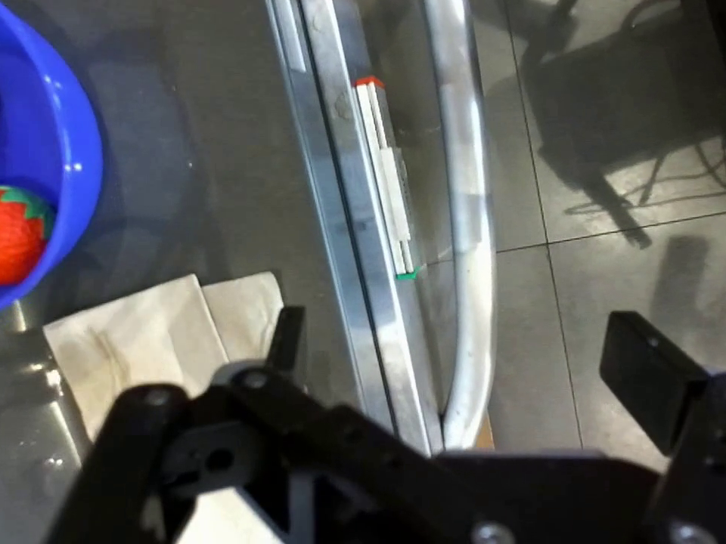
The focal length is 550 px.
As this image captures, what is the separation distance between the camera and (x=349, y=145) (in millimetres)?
265

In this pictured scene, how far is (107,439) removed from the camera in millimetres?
94

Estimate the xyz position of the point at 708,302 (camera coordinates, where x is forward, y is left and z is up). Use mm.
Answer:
(1022, -630, -56)

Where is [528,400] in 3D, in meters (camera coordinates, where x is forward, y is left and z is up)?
(1.133, -0.337, -0.261)

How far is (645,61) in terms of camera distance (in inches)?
37.88

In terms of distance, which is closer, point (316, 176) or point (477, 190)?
point (316, 176)

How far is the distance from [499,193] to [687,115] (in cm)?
33.7

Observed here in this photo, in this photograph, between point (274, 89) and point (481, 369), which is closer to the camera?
point (274, 89)

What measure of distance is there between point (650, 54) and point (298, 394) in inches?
41.91

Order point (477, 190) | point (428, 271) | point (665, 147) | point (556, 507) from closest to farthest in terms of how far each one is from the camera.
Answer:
point (556, 507)
point (477, 190)
point (428, 271)
point (665, 147)

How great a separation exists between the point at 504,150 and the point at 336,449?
40.55 inches

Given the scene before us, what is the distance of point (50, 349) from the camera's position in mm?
283

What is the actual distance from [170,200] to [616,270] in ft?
3.198

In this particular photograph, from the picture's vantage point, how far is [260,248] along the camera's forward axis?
0.797 ft

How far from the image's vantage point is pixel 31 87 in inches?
9.85

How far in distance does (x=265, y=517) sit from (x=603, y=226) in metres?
1.044

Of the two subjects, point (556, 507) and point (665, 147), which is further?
point (665, 147)

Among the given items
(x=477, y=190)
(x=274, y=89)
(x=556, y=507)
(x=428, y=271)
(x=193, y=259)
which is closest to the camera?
(x=556, y=507)

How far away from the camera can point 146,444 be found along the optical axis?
0.304ft

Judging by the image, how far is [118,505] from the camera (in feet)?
0.263

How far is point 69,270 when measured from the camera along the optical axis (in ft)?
0.886

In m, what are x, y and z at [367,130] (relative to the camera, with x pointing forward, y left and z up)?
(0.268, -0.002, 0.069)

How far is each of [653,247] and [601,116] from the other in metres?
0.257
